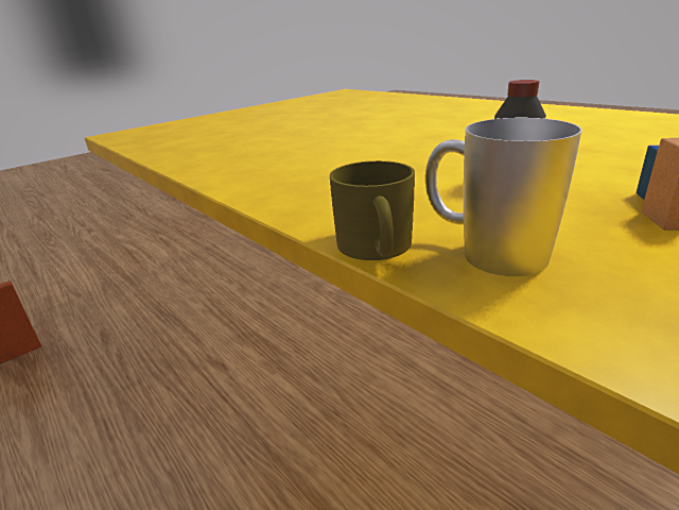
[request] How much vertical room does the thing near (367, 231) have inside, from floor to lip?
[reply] 0.063 meters
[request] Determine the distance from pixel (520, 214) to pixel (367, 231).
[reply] 0.114 meters
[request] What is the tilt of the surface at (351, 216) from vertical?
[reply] 2 deg
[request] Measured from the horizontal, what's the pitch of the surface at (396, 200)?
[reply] 89 deg
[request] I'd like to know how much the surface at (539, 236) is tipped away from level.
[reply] 86 deg
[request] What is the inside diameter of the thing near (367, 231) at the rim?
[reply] 0.066 meters
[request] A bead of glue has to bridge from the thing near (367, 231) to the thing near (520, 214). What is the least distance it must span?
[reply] 0.010 meters
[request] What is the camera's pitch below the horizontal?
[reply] 27 deg
